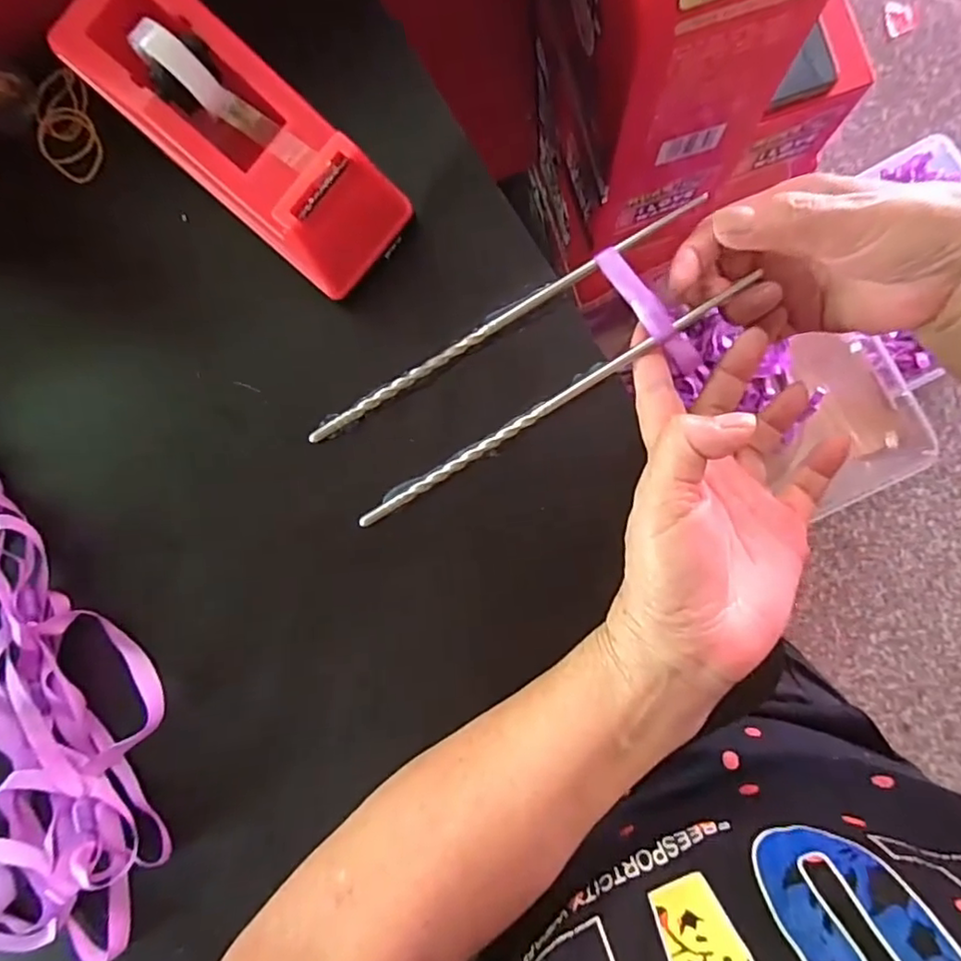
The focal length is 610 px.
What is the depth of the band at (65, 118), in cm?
33.2
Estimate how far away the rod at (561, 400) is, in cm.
29.3
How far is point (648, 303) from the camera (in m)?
0.283
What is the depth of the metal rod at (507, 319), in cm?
29.8
